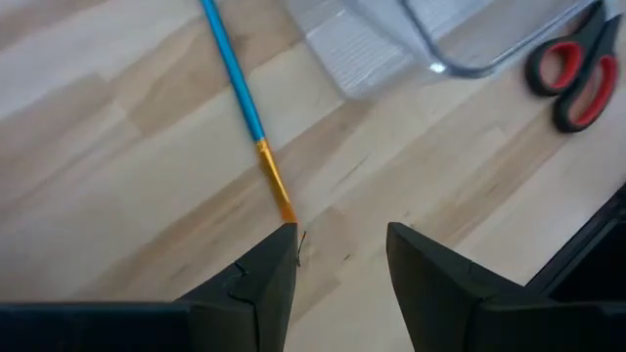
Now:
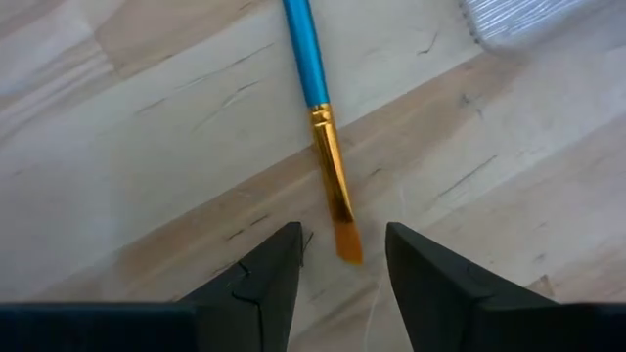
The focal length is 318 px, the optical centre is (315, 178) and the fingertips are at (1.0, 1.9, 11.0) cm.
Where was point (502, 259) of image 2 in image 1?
[384, 216]
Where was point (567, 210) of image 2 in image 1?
[416, 182]
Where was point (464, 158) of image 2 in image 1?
[349, 159]
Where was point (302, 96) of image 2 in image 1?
[250, 135]
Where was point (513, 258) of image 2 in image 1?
[391, 214]
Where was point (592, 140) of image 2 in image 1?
[420, 140]
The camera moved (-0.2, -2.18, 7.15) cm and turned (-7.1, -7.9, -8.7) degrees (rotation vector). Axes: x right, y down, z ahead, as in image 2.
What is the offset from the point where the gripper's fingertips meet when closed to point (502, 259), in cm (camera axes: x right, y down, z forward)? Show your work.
In image 1: (384, 216)
Lens distortion: small
Without the rotation = (384, 216) rotated by (7.1, 7.9, 8.7) degrees = (427, 191)
Disparity in x = 427 − 502 = -75 px
Pixels from centre = 427 − 315 = 112 px
Depth = (focal length × move right − pixels from centre × move ahead) / disparity = (318 × (-0.2) − 112 × 7.15) / (-75) = (-63.6 − 800.8) / (-75) = -864.4 / (-75) = 11.5 cm
Right of the camera = (x − centre x) × depth / focal length = (502 − 315) × 11.5 / 318 = 6.8 cm
Down from the camera = (y − centre y) × depth / focal length = (259 − 178) × 11.5 / 318 = 2.9 cm
From the fingertips = (right, down, depth) − fingertips = (6.8, 2.9, 11.5) − (1.0, 1.9, 11.0) = (5.8, 1.0, 0.5) cm
Between the fingers? no
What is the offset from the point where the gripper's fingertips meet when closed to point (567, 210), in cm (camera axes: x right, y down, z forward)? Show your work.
In image 1: (416, 182)
Lens distortion: small
Without the rotation = (416, 182) rotated by (7.1, 7.9, 8.7) degrees = (468, 161)
Disparity in x = 468 − 567 = -99 px
Pixels from centre = 468 − 315 = 153 px
Depth = (focal length × move right − pixels from centre × move ahead) / disparity = (318 × (-0.2) − 153 × 7.15) / (-99) = (-63.6 − 1093.95) / (-99) = -1157.55 / (-99) = 11.7 cm
Right of the camera = (x − centre x) × depth / focal length = (567 − 315) × 11.7 / 318 = 9.3 cm
Down from the camera = (y − centre y) × depth / focal length = (210 − 178) × 11.7 / 318 = 1.2 cm
From the fingertips = (right, down, depth) − fingertips = (9.3, 1.2, 11.7) − (1.0, 1.9, 11.0) = (8.3, -0.7, 0.7) cm
Between the fingers? no
